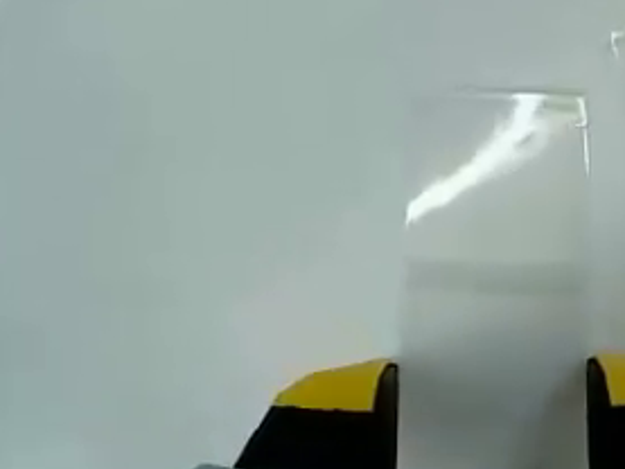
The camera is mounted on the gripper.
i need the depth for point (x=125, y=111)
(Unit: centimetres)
18.5 cm.

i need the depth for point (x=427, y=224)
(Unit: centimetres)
13.5 cm.

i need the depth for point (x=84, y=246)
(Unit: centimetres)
18.4 cm.

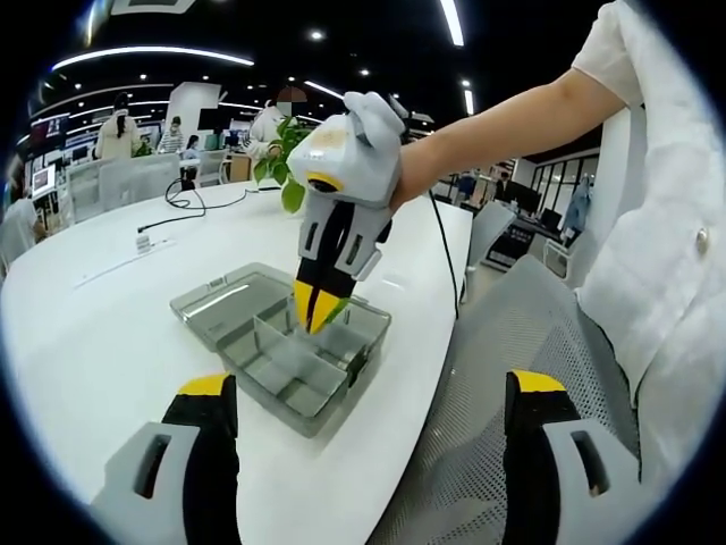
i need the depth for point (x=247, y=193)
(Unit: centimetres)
90.3 cm.

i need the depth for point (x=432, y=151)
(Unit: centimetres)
21.2 cm.

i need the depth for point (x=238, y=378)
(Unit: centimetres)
19.6 cm.

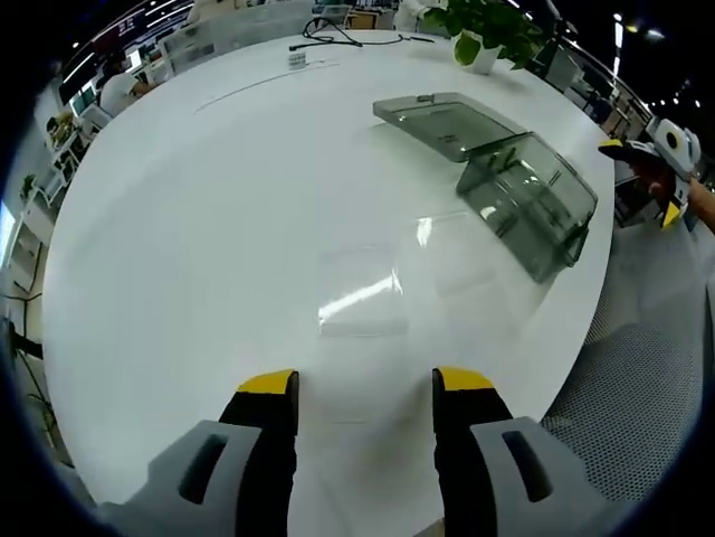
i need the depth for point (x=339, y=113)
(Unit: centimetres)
24.0 cm.

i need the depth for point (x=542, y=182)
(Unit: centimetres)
22.3 cm.

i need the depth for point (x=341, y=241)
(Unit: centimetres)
16.3 cm.

